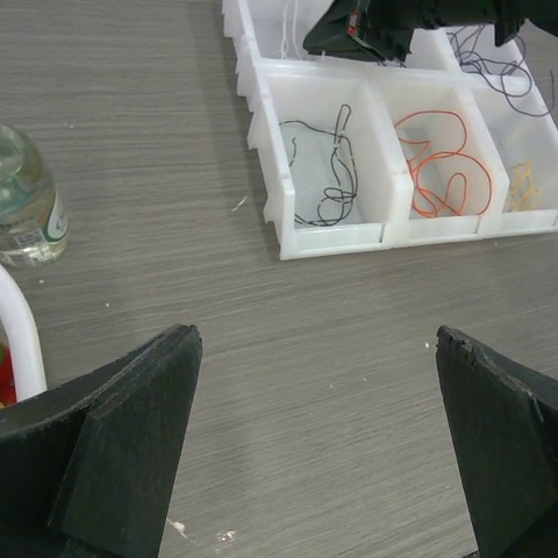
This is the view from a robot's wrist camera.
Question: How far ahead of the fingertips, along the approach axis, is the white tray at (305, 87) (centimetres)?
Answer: ~36.7 cm

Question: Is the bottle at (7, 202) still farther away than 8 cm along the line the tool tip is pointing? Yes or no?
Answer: Yes

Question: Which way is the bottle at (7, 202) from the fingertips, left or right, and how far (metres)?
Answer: Left: 0.202 m

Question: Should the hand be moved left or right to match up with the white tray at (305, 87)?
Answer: Left

